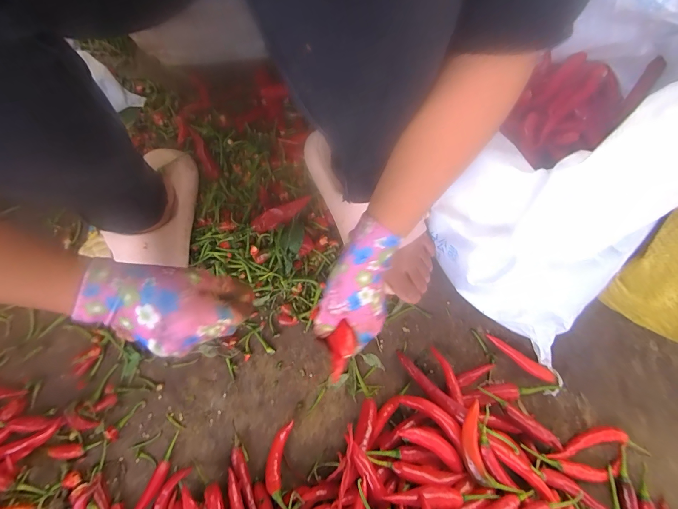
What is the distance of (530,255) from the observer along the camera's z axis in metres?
0.377

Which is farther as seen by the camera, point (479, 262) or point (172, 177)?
point (172, 177)

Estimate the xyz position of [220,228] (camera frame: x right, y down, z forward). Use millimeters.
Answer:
(-166, -37, 477)

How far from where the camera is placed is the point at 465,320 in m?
0.476

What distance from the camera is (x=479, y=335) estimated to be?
47.1 cm

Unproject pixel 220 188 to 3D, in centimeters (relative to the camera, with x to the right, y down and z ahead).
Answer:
(-16.9, -9.4, 48.7)

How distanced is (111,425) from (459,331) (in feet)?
1.563

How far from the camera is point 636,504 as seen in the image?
40.8 cm

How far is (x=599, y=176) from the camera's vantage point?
32.9 centimetres

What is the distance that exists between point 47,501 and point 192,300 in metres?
0.359

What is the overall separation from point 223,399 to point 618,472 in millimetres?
503

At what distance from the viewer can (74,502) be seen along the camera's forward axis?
1.356 feet

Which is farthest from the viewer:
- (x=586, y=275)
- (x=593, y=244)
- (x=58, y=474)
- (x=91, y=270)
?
(x=58, y=474)

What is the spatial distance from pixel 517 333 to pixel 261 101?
510 mm

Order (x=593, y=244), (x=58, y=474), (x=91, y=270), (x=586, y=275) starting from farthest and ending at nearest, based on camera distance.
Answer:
(x=58, y=474), (x=586, y=275), (x=593, y=244), (x=91, y=270)

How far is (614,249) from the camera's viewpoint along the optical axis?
0.372 metres

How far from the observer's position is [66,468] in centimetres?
42.7

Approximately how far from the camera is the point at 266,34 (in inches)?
6.75

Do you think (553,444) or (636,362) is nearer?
(553,444)

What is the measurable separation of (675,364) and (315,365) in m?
0.487

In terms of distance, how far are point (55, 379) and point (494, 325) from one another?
60.3 cm

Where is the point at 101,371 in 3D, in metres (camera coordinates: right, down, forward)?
(-0.319, 0.158, 0.459)
